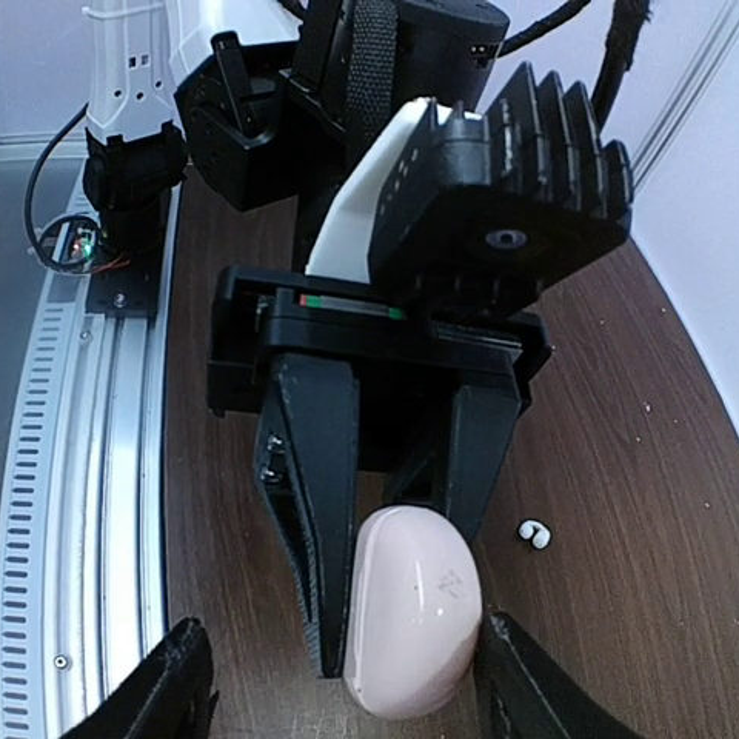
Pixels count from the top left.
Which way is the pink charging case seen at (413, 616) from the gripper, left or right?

Going by the photo, right.

